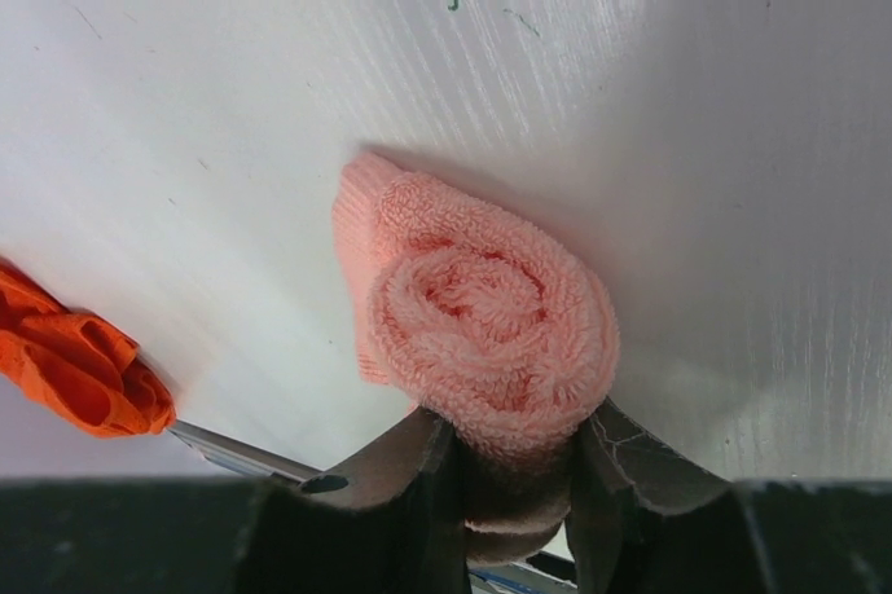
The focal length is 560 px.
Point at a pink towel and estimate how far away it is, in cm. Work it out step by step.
Position in the image: (488, 333)
Endpoints: (396, 385), (576, 259)
Size in pixels = √((576 - 396)² + (385 - 259)²) = 220 px
True size ≈ 4.9 cm
Distance = focal length × true size / size in pixels = 560 × 4.9 / 220 = 12.5 cm
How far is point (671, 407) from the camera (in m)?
0.166
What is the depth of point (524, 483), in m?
0.122
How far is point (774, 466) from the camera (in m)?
0.166
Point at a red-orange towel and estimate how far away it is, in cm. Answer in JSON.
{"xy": [57, 348], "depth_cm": 42.7}
